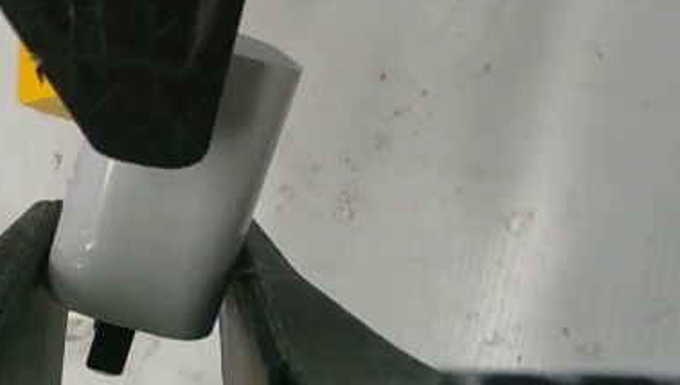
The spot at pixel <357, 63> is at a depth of 41 centimeters.
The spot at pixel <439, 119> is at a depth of 39 centimeters.
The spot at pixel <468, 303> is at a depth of 37 centimeters.
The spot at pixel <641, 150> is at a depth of 36 centimeters.
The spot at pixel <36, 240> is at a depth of 11 centimeters.
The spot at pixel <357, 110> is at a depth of 40 centimeters.
